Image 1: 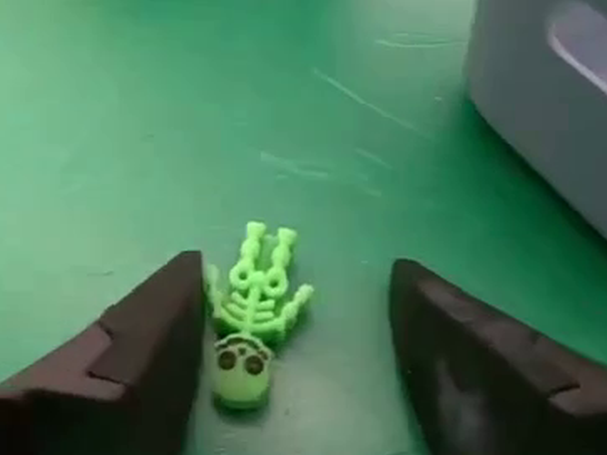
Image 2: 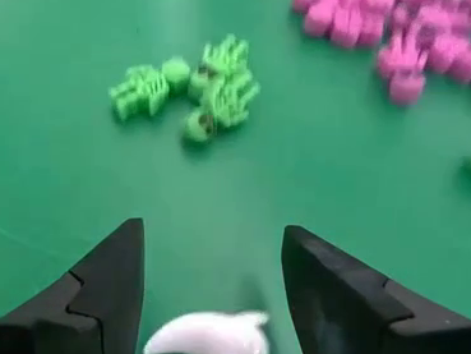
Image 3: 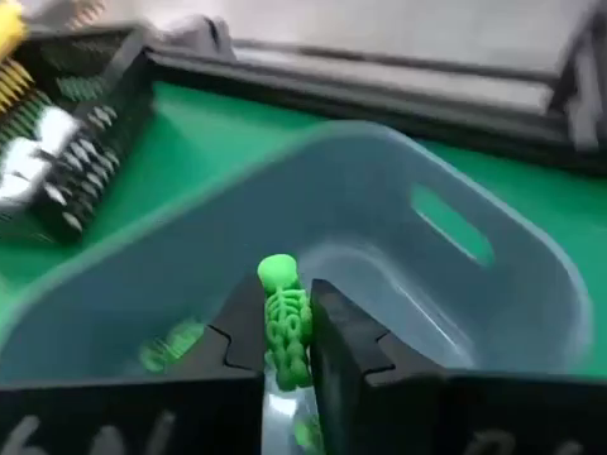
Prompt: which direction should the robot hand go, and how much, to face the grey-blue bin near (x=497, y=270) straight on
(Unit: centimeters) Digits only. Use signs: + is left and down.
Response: (-6.2, -0.2)

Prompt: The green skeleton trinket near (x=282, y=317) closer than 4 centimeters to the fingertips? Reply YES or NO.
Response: YES

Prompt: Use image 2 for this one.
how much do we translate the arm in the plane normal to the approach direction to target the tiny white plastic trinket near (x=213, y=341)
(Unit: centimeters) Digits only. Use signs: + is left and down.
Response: (+0.0, +2.8)

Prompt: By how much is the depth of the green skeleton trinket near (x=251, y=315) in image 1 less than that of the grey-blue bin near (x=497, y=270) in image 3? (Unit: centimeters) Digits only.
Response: 2.0

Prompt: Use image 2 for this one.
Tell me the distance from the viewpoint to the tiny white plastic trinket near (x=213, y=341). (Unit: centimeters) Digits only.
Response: 11.3

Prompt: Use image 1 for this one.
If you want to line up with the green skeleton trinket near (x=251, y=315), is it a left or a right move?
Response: left

